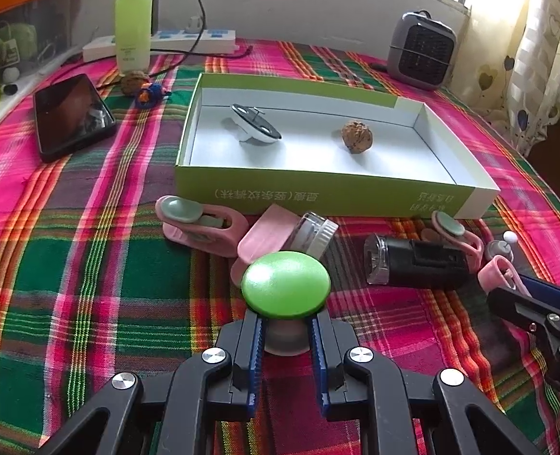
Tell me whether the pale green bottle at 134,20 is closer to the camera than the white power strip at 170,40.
yep

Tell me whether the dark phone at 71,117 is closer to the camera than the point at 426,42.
yep

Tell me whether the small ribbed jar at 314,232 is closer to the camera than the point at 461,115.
yep

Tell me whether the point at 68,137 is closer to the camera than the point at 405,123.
yep

